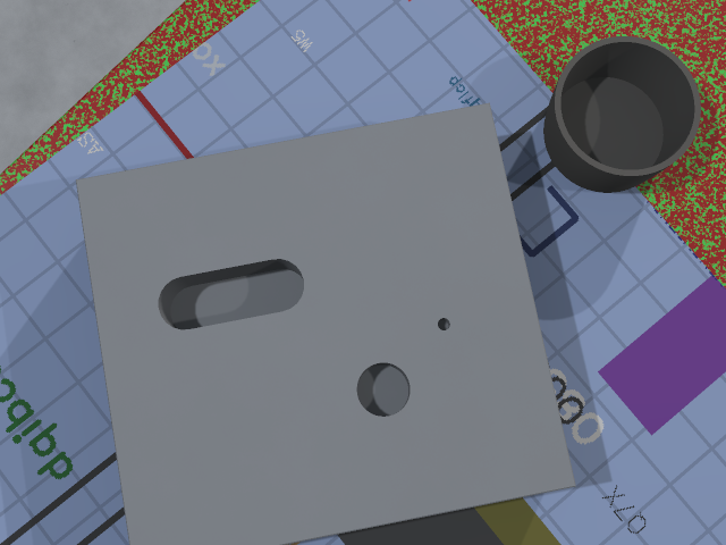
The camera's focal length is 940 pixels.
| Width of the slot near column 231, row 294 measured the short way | 2.4 centimeters |
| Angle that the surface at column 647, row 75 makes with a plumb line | 4° |
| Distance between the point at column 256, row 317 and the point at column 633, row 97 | 23.0 centimeters |
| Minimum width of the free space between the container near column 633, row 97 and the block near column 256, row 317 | 3.2 centimeters |
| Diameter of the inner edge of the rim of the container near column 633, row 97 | 6.4 centimeters |
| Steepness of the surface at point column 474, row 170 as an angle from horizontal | 0° |
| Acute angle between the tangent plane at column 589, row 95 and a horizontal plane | 0° |
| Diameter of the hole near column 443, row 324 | 0.6 centimeters |
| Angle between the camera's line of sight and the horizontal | 81° |
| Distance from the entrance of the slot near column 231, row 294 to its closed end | 2.7 centimeters |
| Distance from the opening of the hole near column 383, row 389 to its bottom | 1.5 centimeters |
